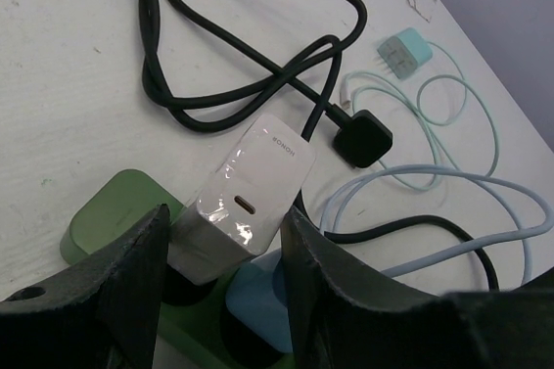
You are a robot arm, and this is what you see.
To slide the light blue plug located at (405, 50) until it touches the green socket strip, which way, right or left, must the light blue plug be pushed as seen in the image?
Left.
In a re-render with exponential distance fog, which would show weaker contrast, the light blue plug or the green socket strip?
The light blue plug.
Suppose a robot labels objects in order along a horizontal pass, and the white adapter gets a later label than the green socket strip. Did it start at the left or right?
Left.
If this photo were cropped to just its right half, would most of the light blue plug survive the crop?
Yes.
Suppose we store range-from-camera for the green socket strip and the light blue plug. Which gets the maximum of the two ranges, the light blue plug or the green socket strip?
The light blue plug.
